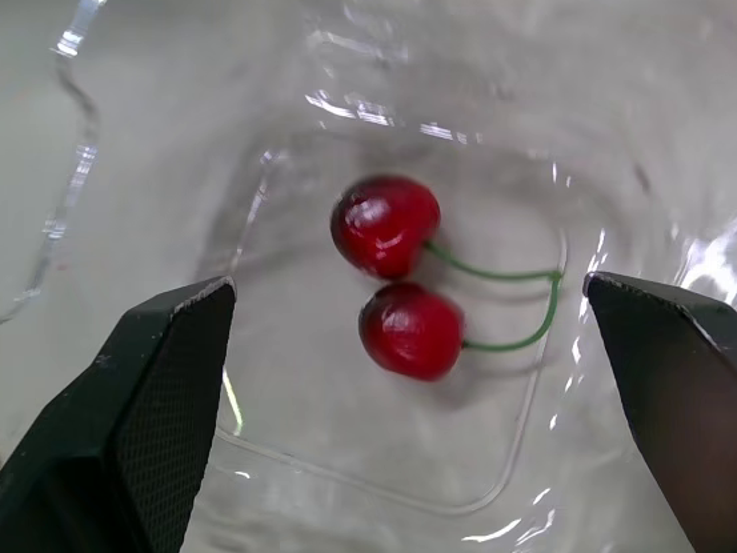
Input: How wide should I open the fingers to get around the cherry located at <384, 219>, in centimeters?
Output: Approximately 2.8 cm
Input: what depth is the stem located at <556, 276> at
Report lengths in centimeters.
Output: Approximately 16.0 cm
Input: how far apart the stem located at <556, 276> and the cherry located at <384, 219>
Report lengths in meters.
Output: Approximately 0.057 m
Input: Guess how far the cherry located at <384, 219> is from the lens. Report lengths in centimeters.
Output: Approximately 15.0 cm
